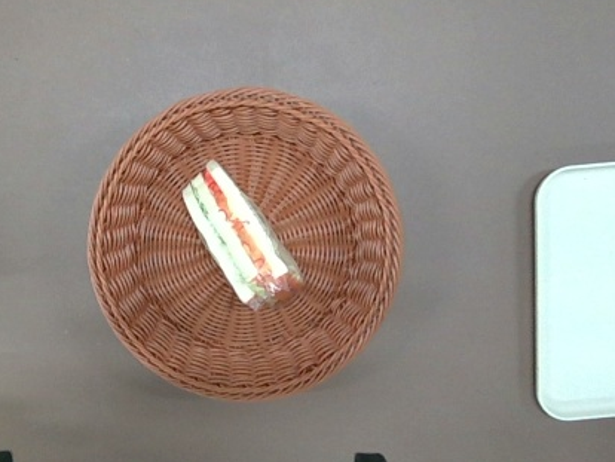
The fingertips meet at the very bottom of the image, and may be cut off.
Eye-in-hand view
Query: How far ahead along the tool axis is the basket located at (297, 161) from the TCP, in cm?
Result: Close to 42.2 centimeters.
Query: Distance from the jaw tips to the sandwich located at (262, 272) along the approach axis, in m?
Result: Approximately 0.311 meters.
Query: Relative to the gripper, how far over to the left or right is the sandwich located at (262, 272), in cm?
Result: Best guess: 3.9 centimeters to the right.
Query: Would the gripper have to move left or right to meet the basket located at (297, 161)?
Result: Right, that's it.
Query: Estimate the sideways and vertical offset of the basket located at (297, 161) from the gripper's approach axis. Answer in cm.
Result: It's 8.0 centimeters to the right and 9.7 centimeters up in the gripper's frame.
